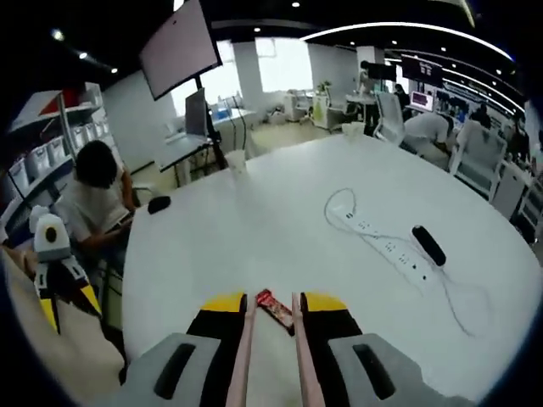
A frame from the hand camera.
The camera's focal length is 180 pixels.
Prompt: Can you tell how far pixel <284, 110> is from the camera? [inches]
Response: 169 in

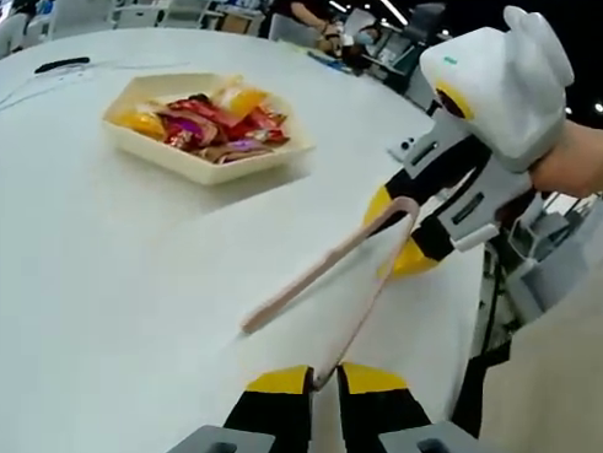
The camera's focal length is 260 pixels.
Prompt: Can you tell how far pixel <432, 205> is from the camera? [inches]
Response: 14 in

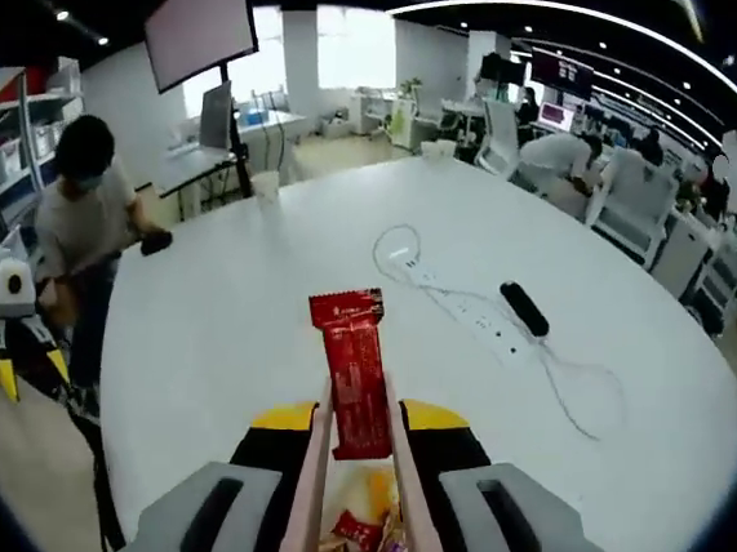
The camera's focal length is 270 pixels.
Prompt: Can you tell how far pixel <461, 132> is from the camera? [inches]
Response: 123 in

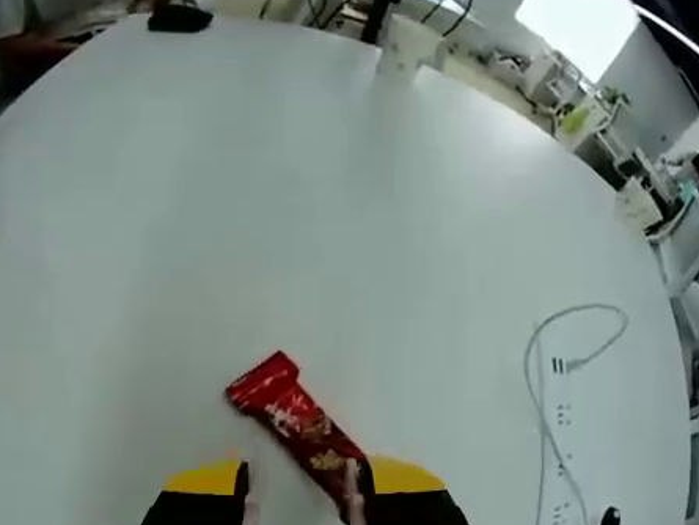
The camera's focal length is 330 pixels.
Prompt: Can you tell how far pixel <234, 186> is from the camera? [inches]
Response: 9 in

